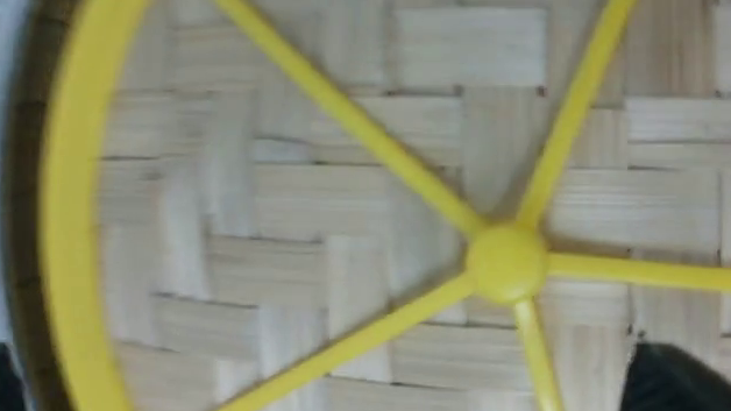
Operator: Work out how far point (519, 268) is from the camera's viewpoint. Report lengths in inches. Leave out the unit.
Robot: 7.8
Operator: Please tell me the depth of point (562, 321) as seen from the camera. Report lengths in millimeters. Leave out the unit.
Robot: 202
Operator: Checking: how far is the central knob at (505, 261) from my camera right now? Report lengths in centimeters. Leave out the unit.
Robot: 19.9
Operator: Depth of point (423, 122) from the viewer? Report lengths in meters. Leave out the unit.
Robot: 0.205
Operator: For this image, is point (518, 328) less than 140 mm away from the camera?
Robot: No
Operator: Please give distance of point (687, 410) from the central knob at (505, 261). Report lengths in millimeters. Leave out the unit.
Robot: 98
